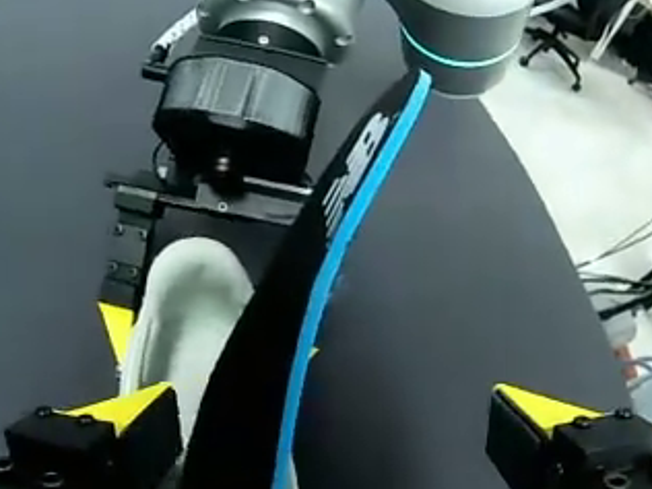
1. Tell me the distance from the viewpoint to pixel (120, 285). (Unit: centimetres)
20.8cm
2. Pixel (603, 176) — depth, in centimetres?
191.4cm
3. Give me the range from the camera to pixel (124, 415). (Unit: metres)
0.084m
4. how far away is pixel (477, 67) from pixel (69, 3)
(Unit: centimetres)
54.1cm
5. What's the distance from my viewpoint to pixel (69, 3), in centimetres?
46.1cm
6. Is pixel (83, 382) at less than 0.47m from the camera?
yes
